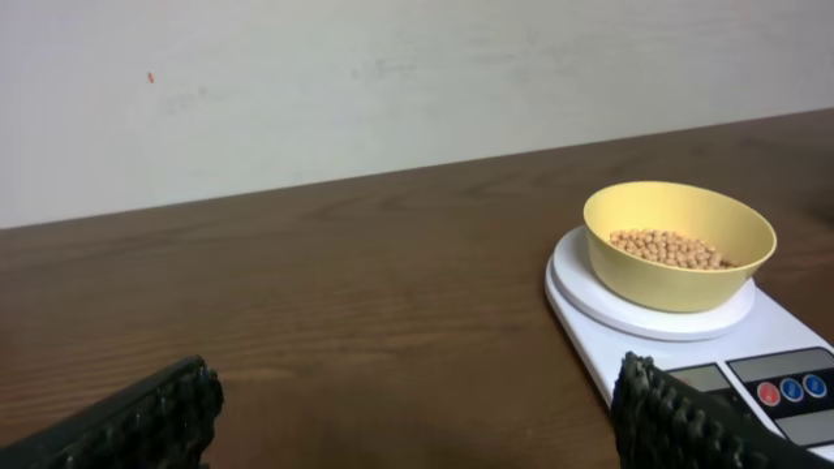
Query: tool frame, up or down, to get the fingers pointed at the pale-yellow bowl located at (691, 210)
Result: Down.
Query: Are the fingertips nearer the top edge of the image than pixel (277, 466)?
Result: Yes.
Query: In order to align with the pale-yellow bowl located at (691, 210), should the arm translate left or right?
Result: Right.
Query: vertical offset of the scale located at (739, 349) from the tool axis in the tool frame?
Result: 11.2 cm down.
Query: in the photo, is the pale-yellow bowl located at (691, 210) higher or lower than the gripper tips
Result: Higher.
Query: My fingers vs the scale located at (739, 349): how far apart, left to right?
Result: 20.7 cm to the right.
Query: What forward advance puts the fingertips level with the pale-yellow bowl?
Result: 22.8 cm.
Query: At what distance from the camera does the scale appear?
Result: 26.9 cm.
